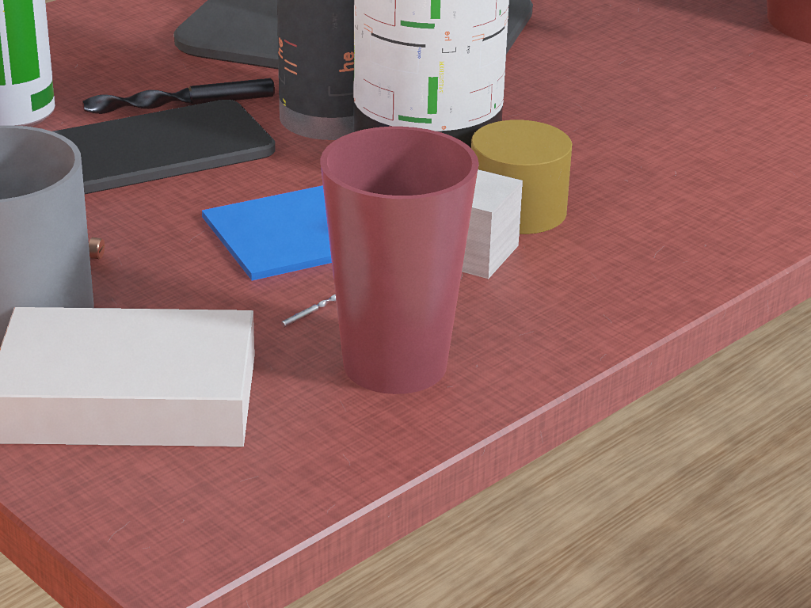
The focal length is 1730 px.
1. Which is farther away in this picture, the box at (126, 377) or the tile at (274, 232)? Tell me briefly.
That would be the tile.
2. Work out how far the tile at (274, 232) is from the spot at pixel (664, 206). I need it in inches. A rough figure will do. Tell me briefly.
About 9in, straight-line.
3. From the camera, how far is the cylinder at (531, 165), in inches? A rough figure will do. Tell me briefly.
The depth is 37in.
4. Report the depth value at the spot at pixel (664, 206). I need it in inches. A rough figure will do. Tell me briefly.
Approximately 39in.
